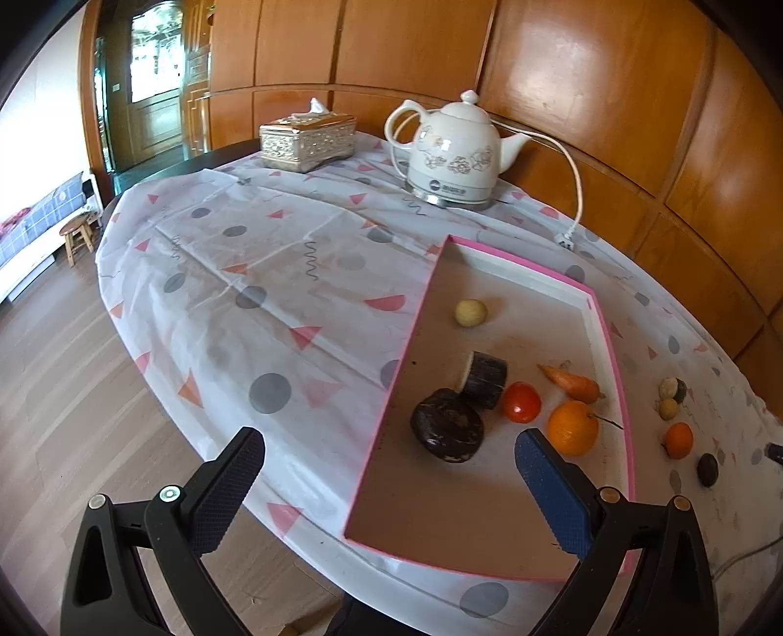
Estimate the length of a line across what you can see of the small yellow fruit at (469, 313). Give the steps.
True size ≈ 2.8 cm
Edge pixels: (454, 313), (487, 313)
Apparent size = 487 − 454 = 33 px
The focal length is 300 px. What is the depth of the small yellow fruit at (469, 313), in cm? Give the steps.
Depth = focal length × true size ÷ apparent size = 300 × 2.8 ÷ 33 = 25.5 cm
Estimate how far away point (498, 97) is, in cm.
39.2
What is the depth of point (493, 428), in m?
0.20
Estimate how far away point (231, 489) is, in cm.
7.7
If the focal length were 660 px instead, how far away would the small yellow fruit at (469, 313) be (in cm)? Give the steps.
Depth = focal length × true size ÷ apparent size = 660 × 2.8 ÷ 33 = 56.0 cm
